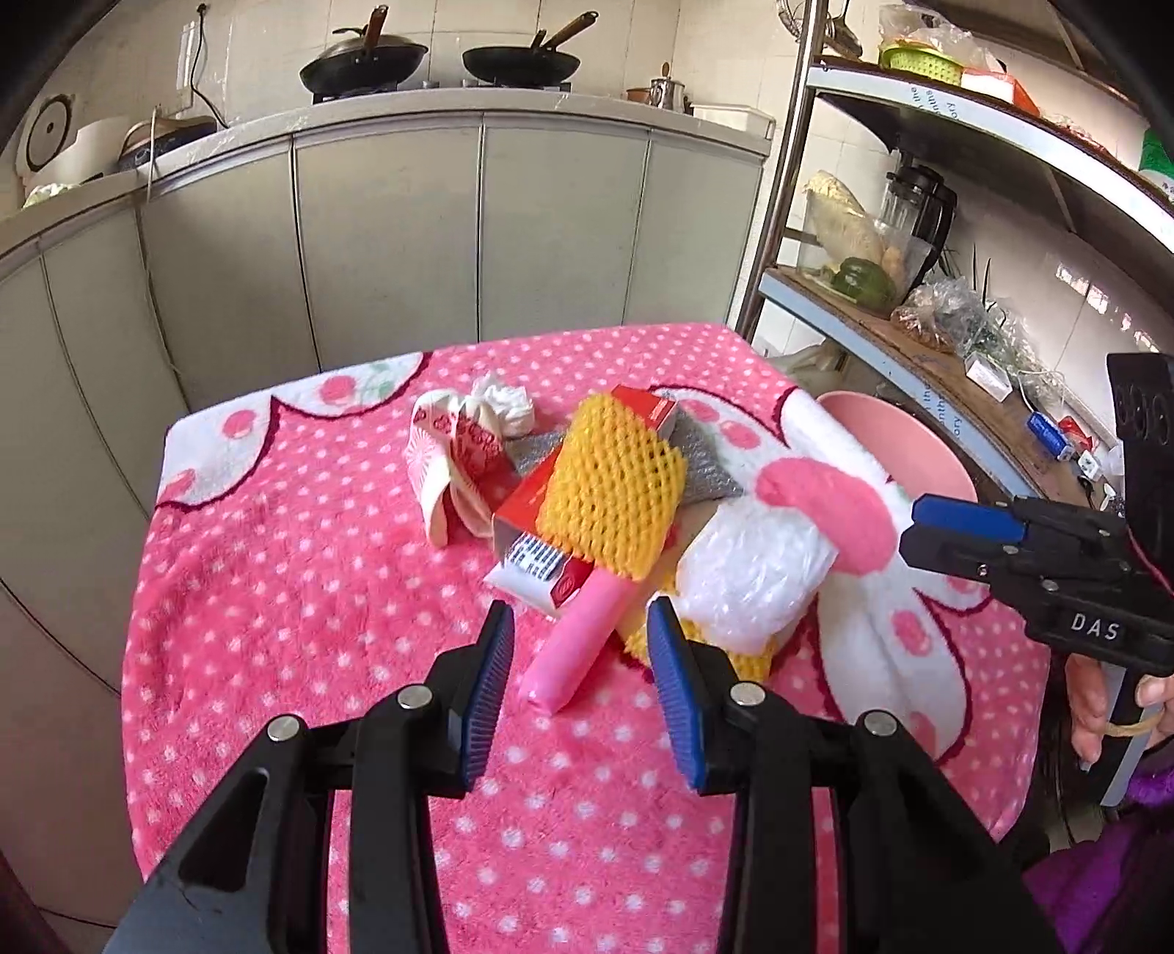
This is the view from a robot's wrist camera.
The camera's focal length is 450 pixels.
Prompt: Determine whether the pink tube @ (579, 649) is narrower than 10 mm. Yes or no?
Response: no

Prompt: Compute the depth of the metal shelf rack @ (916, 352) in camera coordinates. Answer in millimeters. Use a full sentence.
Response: From the lens, the metal shelf rack @ (916, 352) is about 465 mm away.

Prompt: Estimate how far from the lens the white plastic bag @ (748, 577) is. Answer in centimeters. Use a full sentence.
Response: Measured from the camera, the white plastic bag @ (748, 577) is 15.8 cm away.

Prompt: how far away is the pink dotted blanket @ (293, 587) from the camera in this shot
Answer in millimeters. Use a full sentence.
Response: The pink dotted blanket @ (293, 587) appears at a camera distance of 187 mm.

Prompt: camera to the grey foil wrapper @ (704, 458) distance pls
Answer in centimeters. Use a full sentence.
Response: The distance from the camera to the grey foil wrapper @ (704, 458) is 28.3 cm.

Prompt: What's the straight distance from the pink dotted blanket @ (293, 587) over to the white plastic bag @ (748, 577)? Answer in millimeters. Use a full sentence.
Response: The straight-line distance between the pink dotted blanket @ (293, 587) and the white plastic bag @ (748, 577) is 207 mm.

